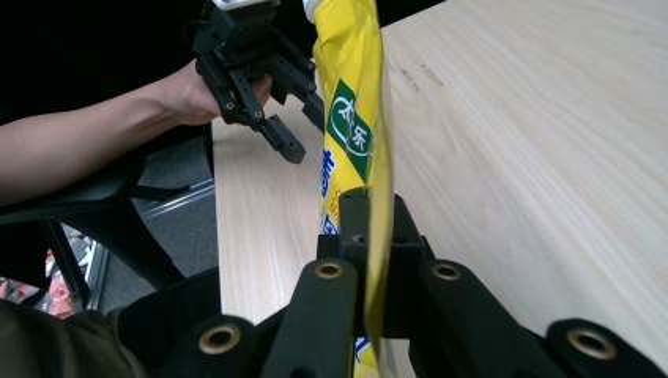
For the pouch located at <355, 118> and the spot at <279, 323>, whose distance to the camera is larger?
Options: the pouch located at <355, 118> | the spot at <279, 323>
the pouch located at <355, 118>
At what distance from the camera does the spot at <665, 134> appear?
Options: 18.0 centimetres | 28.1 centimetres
28.1 centimetres
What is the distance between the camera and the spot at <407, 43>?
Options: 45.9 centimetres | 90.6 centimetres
45.9 centimetres
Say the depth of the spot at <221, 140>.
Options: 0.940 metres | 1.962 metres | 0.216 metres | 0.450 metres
0.450 metres
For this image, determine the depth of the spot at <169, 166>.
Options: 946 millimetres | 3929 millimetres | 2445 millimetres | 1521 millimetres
1521 millimetres
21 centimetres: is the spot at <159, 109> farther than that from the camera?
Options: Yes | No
Yes
